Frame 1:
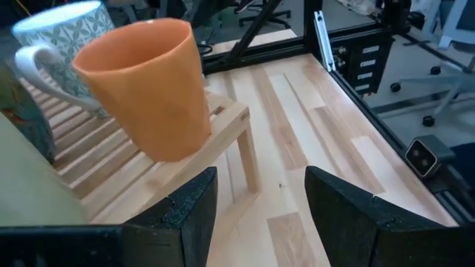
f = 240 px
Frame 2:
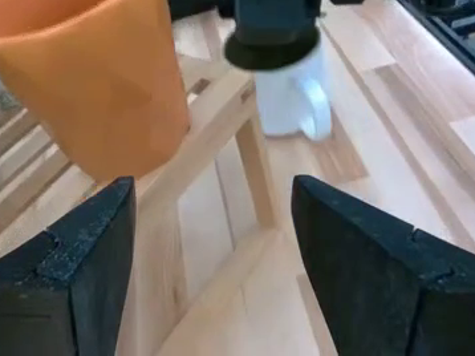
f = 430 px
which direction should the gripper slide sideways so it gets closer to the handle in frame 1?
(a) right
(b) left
(b)
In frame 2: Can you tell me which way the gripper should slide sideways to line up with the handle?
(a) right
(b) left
(a)
